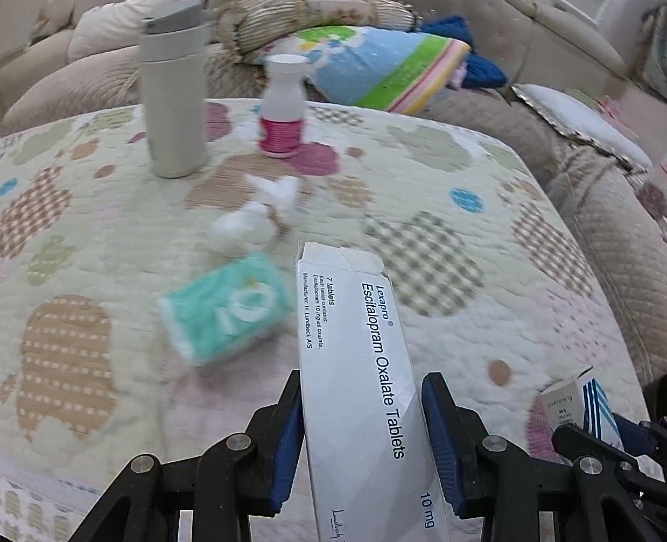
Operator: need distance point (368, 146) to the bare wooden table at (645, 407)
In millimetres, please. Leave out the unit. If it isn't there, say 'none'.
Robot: none
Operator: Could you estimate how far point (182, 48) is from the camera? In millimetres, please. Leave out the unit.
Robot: 203
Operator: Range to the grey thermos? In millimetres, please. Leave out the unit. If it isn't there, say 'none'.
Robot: 232
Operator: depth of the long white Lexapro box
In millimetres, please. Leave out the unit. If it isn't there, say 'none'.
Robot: 99
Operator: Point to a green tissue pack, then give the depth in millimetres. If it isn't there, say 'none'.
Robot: (227, 316), 184 millimetres
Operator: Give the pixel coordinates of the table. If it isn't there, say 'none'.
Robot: (477, 284)
